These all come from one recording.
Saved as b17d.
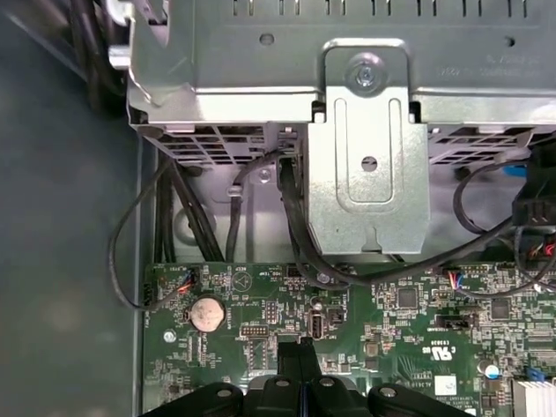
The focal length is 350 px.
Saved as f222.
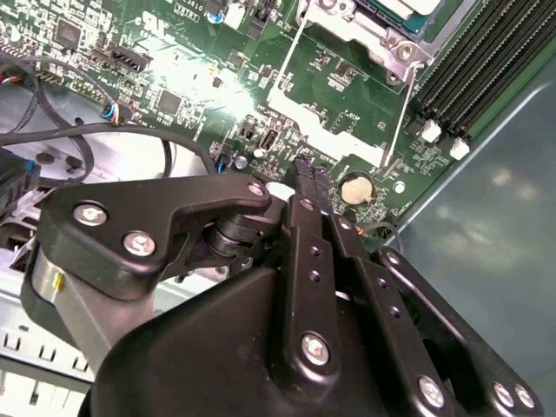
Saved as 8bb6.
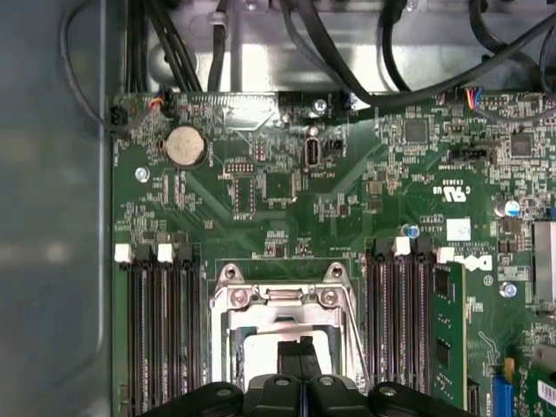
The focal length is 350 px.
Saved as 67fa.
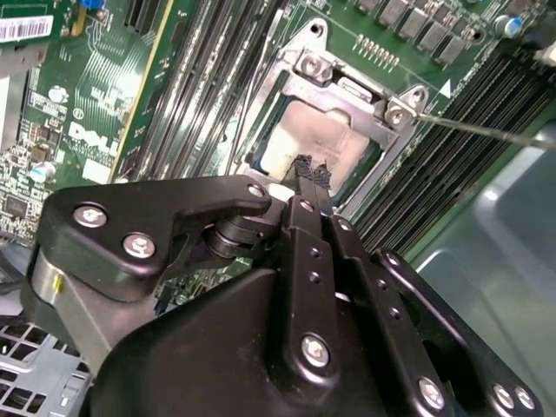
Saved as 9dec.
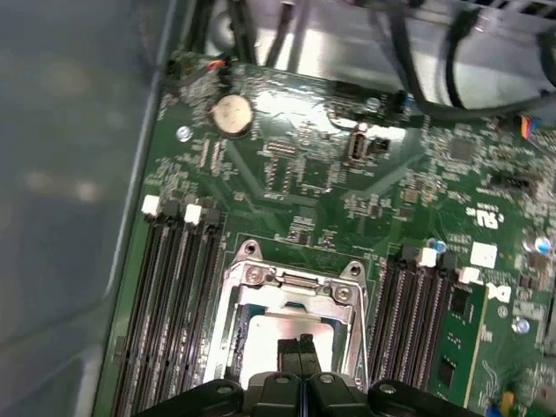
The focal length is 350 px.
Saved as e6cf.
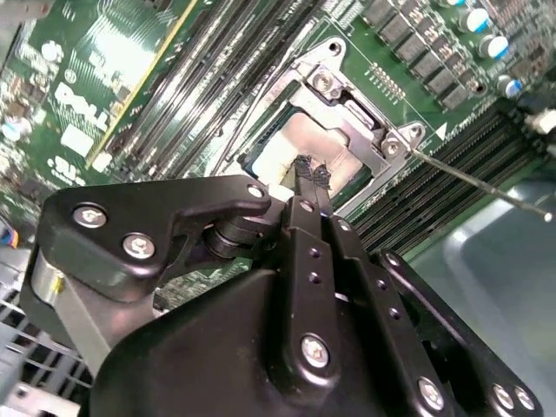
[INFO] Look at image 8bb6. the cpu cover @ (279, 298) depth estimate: 7.0 inches
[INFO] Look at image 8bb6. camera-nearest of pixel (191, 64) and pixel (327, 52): pixel (327, 52)
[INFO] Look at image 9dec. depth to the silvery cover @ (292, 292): 6.9 inches
